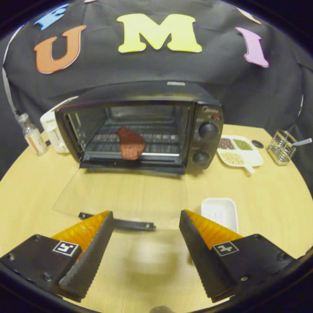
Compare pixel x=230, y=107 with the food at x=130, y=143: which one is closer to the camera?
Measured from the camera, the closer of pixel x=230, y=107 and the food at x=130, y=143 is the food at x=130, y=143.
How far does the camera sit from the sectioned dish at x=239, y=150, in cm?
The camera sees the sectioned dish at x=239, y=150 at a depth of 39.1 cm.
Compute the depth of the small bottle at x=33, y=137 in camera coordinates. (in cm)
The small bottle at x=33, y=137 lies at roughly 35.4 cm from the camera.
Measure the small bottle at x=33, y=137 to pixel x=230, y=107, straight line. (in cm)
The direct distance between the small bottle at x=33, y=137 and pixel x=230, y=107 works out to 87.6 cm.
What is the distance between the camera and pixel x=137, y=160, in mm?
From where the picture was taken, pixel x=137, y=160 is about 336 mm away.
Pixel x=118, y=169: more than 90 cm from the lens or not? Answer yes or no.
no
